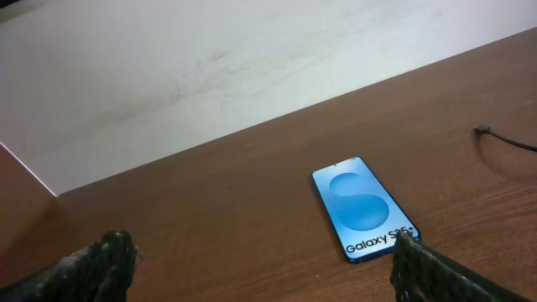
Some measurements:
### How far do the arm's fingertips sit from the phone (centimetres)? Roughly is fine.
23 centimeters

